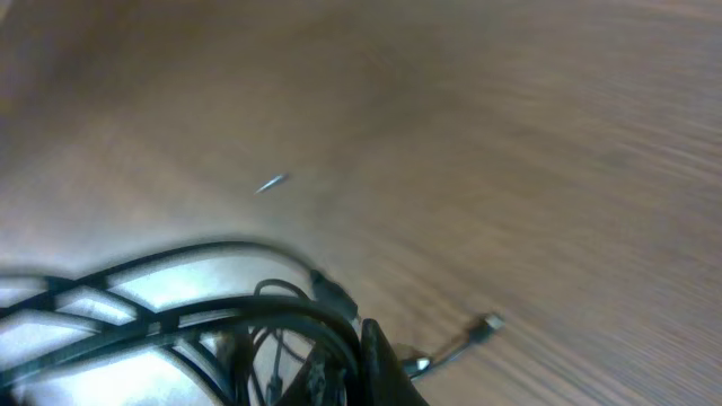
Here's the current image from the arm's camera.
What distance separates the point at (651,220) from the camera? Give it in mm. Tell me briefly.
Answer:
From the viewpoint of this photo, the point at (651,220) is 232 mm away.
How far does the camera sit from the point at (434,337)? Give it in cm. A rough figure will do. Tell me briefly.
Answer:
From where the picture was taken, the point at (434,337) is about 26 cm away.
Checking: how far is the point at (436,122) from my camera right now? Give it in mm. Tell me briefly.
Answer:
Relative to the camera, the point at (436,122) sits at a depth of 298 mm.
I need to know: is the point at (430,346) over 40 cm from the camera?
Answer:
No
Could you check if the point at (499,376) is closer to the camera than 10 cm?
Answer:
No
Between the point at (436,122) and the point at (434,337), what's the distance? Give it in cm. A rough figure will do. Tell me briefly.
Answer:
The estimated distance from the point at (434,337) to the point at (436,122) is 17 cm.
